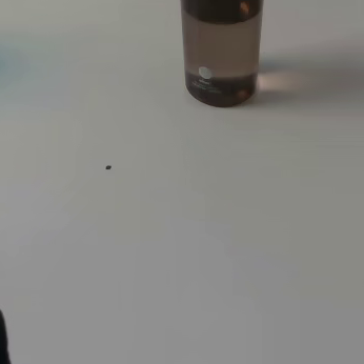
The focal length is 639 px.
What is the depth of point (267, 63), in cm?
58.1
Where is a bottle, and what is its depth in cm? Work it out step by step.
Pixel: (223, 25)
Opposite edges: (181, 8), (261, 8)
Span in the image = 261 - 181 = 80 px
True span ≈ 5.9 cm
Depth = focal length * true span / span in the image = 639 * 5.9 / 80 = 47.1 cm
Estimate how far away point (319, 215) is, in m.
0.446
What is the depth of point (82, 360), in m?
0.360
